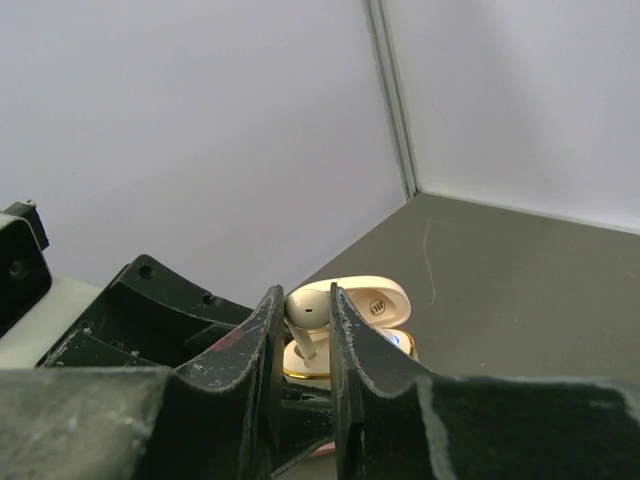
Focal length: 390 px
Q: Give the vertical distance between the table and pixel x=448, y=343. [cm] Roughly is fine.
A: 0
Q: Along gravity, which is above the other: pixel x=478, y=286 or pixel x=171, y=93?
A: pixel x=171, y=93
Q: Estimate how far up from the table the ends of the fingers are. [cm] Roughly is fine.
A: 32
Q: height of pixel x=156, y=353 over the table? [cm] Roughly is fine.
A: 30
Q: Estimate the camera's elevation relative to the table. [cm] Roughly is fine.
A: 41
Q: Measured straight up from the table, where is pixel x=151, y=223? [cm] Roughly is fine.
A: 22
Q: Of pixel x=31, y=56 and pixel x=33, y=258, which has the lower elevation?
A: pixel x=33, y=258
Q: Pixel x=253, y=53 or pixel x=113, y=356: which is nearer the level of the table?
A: pixel x=113, y=356
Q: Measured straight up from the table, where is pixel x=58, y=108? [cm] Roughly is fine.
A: 40
